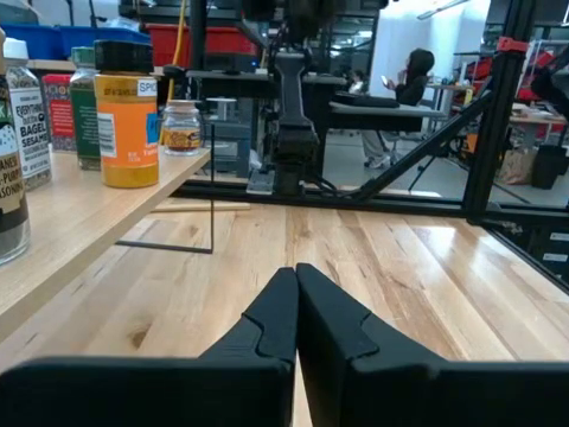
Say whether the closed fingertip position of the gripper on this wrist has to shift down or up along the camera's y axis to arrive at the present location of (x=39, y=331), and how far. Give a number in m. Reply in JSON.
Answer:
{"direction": "down", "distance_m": 0.088}

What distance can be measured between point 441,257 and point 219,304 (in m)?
0.34

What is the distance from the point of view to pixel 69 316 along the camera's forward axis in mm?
363

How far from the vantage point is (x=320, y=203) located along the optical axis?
2.463 feet

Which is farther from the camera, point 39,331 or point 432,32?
point 432,32

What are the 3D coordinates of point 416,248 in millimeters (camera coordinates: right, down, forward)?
(199, 53, 591)

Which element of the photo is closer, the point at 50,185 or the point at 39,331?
the point at 50,185

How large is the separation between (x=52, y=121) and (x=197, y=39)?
940 mm

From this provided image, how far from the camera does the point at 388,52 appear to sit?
16.877ft

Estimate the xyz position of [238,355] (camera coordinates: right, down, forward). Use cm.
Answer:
(-0.7, 2.2, 5.9)

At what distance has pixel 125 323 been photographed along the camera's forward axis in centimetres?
36.2

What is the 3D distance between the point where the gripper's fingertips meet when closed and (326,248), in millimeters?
456

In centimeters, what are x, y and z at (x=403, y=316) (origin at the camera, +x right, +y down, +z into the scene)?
(12.8, 11.0, 42.0)

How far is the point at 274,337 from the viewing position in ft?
0.21

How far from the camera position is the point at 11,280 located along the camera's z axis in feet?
0.54

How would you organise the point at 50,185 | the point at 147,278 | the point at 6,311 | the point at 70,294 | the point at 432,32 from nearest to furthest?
1. the point at 6,311
2. the point at 50,185
3. the point at 70,294
4. the point at 147,278
5. the point at 432,32

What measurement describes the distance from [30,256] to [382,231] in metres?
0.54

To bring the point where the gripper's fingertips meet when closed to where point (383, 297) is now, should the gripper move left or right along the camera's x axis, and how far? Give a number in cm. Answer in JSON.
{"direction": "right", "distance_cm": 11.0}

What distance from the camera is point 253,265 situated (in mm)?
494

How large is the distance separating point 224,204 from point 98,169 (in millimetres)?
346

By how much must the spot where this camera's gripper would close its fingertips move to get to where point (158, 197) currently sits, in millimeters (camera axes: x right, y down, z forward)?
(-109, -34, 204)

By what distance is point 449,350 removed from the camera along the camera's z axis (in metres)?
0.37

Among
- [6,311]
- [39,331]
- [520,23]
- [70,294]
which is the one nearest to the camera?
[6,311]

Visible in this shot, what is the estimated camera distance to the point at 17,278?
0.17 metres

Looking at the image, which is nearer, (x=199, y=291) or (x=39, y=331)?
(x=39, y=331)

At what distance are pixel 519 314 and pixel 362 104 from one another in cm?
105.4

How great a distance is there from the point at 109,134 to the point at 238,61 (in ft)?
3.52
